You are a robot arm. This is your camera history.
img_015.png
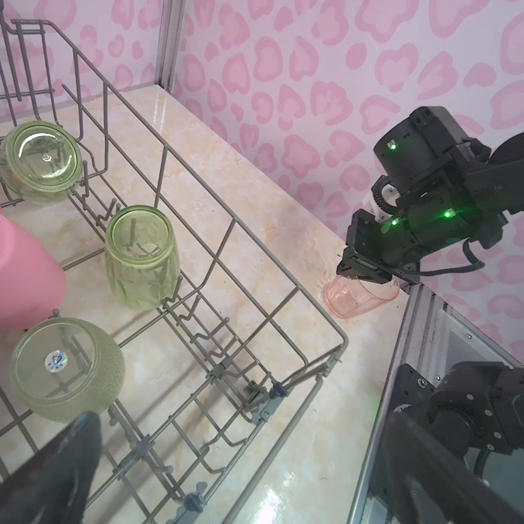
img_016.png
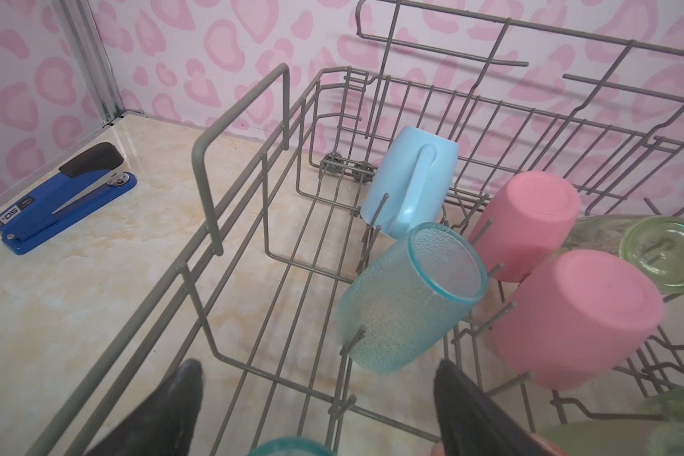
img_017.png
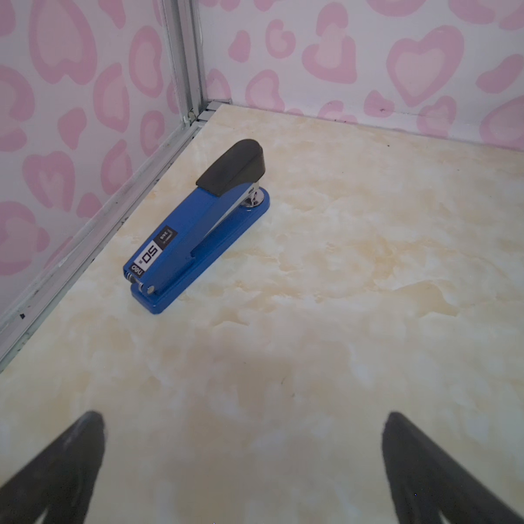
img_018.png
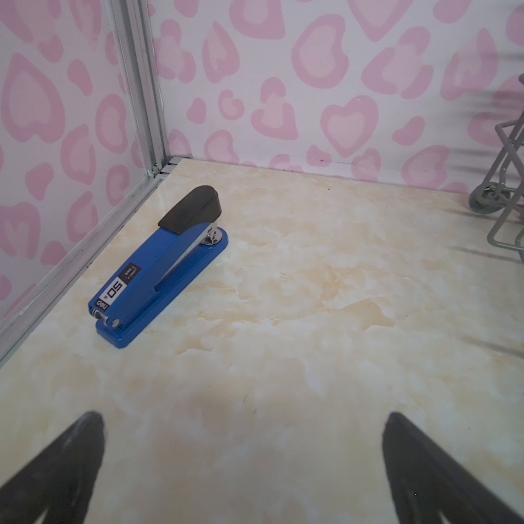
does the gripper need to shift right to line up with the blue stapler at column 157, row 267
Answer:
No
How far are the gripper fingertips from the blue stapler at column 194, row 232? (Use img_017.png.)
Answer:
Approximately 6 in
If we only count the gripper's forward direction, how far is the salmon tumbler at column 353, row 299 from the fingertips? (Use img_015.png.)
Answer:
Approximately 13 in
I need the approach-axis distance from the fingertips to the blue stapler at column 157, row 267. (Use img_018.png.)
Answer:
Approximately 6 in
